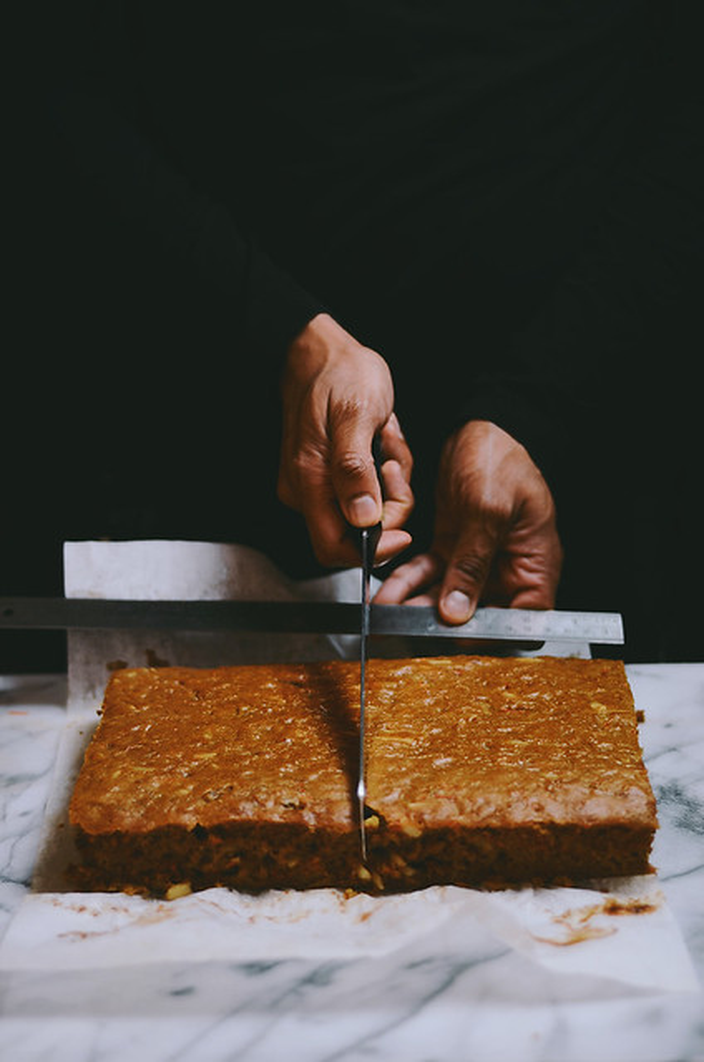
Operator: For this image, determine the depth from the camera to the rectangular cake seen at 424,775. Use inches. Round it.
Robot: 25 in.
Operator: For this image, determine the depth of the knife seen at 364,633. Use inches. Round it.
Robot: 27 in.
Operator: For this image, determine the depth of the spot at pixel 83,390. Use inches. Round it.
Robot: 37 in.
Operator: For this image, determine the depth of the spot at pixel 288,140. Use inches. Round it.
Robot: 33 in.
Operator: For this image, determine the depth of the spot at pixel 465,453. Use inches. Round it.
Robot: 33 in.
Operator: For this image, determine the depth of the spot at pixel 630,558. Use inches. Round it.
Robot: 37 in.
